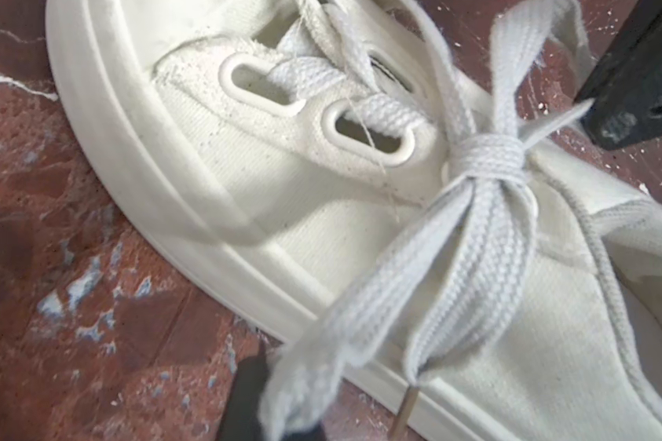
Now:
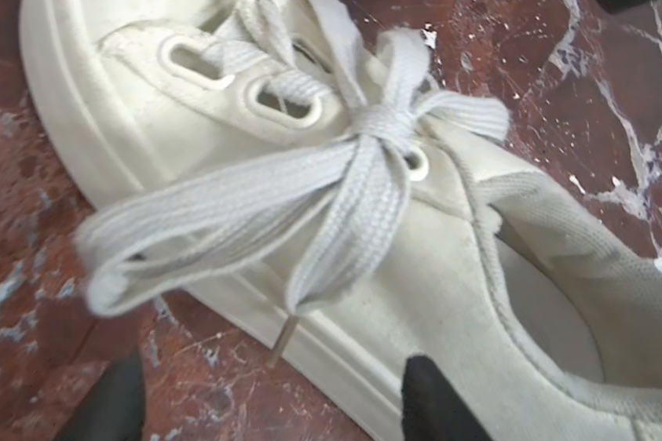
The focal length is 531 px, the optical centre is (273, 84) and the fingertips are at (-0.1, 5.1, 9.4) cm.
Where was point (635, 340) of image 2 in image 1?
out of view
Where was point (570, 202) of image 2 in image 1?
out of view
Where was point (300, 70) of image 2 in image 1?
[384, 94]
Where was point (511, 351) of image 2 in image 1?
[639, 410]
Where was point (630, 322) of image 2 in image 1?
out of view
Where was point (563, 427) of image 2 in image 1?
out of view
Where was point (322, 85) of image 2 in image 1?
[414, 113]
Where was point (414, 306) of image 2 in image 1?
[526, 360]
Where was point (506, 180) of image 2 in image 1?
[615, 213]
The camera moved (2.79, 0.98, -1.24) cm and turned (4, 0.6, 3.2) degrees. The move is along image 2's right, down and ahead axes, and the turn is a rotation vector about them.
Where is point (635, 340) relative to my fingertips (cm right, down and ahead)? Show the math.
In image 1: out of view, so can't triangulate
Estimated depth ≈ 15.4 cm
Right of the camera ≈ 10.6 cm
Down from the camera ≈ 7.0 cm
From the fingertips = (right, down, depth) - fingertips = (10.6, 7.0, 15.4) - (-0.1, 5.1, 9.4) = (10.7, 1.9, 6.0) cm
Between the fingers? no
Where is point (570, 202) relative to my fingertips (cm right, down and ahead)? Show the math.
In image 1: out of view, so can't triangulate
Estimated depth ≈ 15.5 cm
Right of the camera ≈ 8.7 cm
Down from the camera ≈ 3.2 cm
From the fingertips = (right, down, depth) - fingertips = (8.7, 3.2, 15.5) - (-0.1, 5.1, 9.4) = (8.8, -1.9, 6.1) cm
Between the fingers? no
